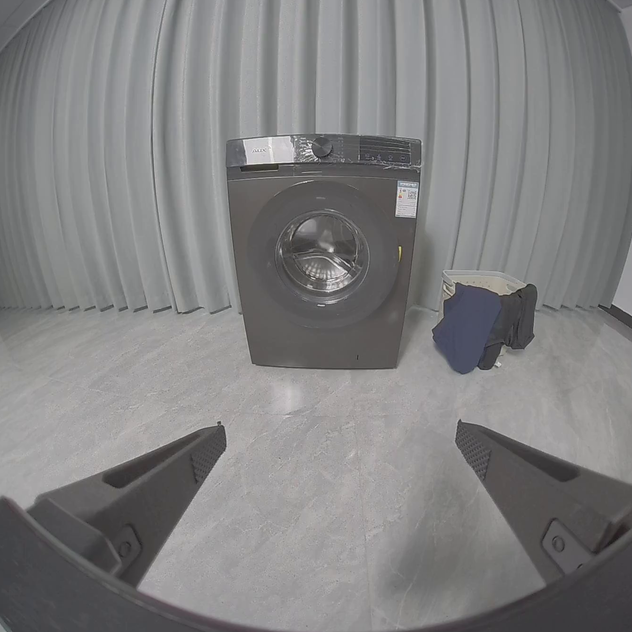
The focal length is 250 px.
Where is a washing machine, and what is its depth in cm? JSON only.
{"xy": [322, 208], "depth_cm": 70.6}
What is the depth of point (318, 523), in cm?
45.9
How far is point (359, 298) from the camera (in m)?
0.797
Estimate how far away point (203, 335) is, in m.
1.185
